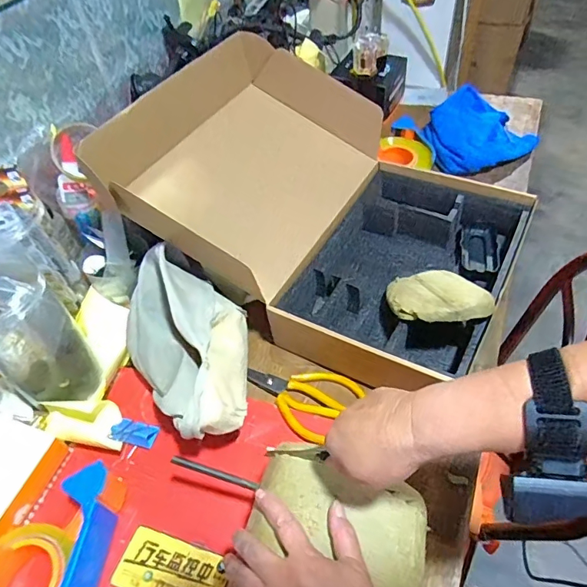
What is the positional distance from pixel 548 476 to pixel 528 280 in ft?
4.718

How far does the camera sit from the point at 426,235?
2.324ft

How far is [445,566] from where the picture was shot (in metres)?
0.457

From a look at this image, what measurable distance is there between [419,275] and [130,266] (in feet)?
1.392

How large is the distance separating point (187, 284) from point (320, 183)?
313 mm

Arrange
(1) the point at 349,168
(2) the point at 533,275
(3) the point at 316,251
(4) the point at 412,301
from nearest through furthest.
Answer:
(4) the point at 412,301 < (3) the point at 316,251 < (1) the point at 349,168 < (2) the point at 533,275

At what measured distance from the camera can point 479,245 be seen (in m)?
0.705

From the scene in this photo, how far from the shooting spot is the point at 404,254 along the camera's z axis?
27.98 inches

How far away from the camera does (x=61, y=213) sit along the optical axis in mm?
714

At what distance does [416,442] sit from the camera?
0.308 metres

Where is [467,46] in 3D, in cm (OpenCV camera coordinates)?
(76.6, -108.4, 203.5)

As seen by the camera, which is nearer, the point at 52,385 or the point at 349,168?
the point at 52,385

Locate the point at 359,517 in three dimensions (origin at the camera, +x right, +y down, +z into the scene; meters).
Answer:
(0.058, 0.194, 0.397)

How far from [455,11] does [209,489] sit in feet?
3.529

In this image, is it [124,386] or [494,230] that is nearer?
[124,386]

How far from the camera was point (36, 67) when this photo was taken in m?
0.679

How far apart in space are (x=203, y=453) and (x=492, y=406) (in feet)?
1.210

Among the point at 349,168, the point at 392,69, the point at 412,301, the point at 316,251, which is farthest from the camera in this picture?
the point at 392,69

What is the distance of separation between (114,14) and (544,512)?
0.891 meters

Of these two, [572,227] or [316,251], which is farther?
[572,227]

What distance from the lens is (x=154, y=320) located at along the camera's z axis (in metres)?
0.593

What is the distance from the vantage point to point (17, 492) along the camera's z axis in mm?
509

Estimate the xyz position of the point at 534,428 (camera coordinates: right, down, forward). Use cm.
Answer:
(14.6, 8.1, 27.3)
